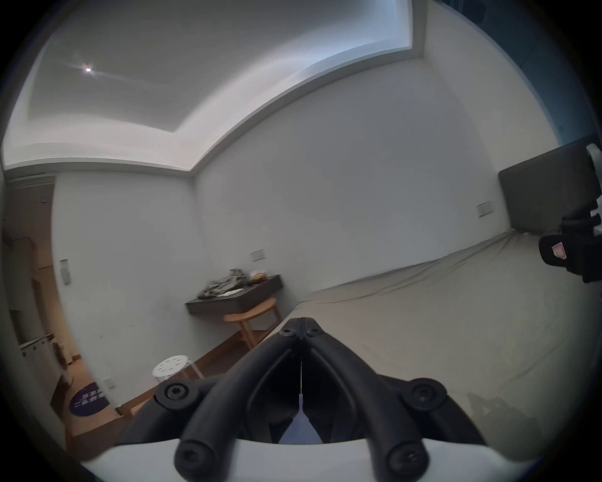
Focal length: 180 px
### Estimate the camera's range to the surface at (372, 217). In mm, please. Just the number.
1362

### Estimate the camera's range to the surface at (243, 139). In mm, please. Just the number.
1753

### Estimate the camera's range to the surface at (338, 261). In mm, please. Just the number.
1519

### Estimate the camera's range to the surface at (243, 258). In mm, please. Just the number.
1933

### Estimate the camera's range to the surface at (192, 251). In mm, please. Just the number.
1927

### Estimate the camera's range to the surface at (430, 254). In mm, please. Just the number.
1194

